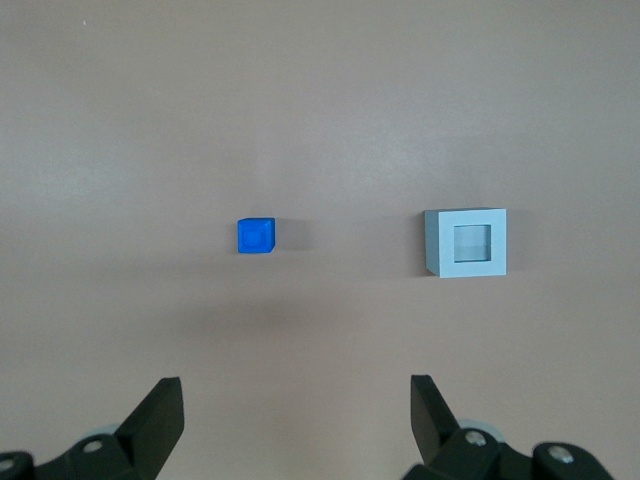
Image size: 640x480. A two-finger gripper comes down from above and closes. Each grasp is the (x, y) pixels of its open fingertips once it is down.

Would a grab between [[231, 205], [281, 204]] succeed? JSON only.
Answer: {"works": false, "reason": "misses"}

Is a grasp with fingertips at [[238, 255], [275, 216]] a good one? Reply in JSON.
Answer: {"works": true}

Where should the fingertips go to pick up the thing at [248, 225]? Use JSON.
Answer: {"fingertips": [[234, 235], [280, 235]]}

